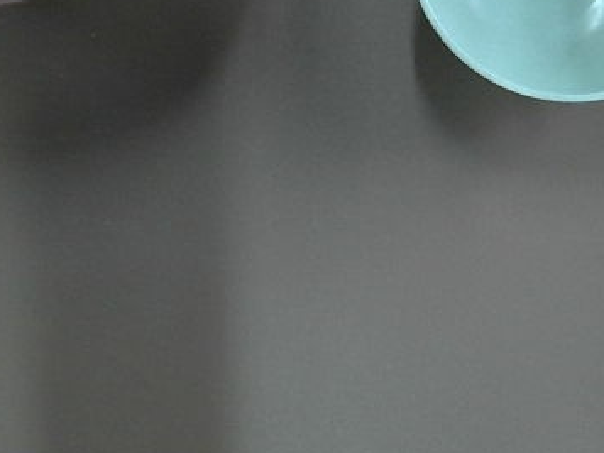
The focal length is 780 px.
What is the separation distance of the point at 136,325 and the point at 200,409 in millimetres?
50

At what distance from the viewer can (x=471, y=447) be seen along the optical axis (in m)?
0.368

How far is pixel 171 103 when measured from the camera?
1.217ft

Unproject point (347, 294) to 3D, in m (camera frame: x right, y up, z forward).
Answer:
(0.022, -0.032, 0.369)

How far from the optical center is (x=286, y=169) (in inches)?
14.50

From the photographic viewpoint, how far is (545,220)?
35.9 cm

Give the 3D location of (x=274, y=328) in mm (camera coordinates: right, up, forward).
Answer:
(-12, -48, 373)

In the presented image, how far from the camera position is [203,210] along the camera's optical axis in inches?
14.67

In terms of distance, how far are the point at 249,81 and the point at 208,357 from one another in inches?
5.13

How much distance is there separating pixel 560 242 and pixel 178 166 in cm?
18.3

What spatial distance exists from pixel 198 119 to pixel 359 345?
0.130m

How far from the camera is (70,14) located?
0.372 metres

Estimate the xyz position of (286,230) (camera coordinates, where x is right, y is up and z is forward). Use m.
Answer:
(-0.007, -0.002, 0.370)

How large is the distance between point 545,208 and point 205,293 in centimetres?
16.4

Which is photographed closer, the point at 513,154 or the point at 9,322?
the point at 513,154

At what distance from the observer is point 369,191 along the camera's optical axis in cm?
36.6

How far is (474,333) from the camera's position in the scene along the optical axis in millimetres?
365

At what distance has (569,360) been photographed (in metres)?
0.362

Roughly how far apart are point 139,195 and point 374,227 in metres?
0.110
